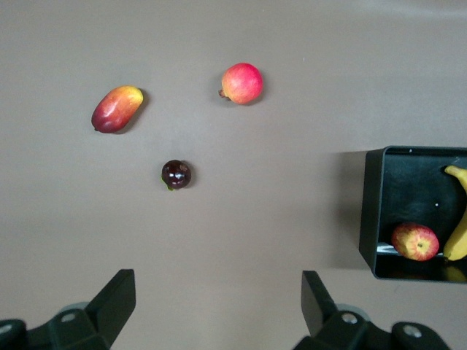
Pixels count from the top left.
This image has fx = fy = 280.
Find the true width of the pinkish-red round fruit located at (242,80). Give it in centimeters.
Roughly 7.8 centimeters.
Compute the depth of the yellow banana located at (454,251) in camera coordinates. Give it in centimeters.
It's 55.8 centimeters away.
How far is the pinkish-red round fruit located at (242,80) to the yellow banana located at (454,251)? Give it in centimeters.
Best guess: 53.5 centimeters.
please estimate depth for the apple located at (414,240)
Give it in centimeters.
About 52.9 centimeters from the camera.
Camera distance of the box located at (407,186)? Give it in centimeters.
It's roughly 58.2 centimeters from the lens.
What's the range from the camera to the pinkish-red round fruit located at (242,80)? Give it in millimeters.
Maybe 516 millimeters.
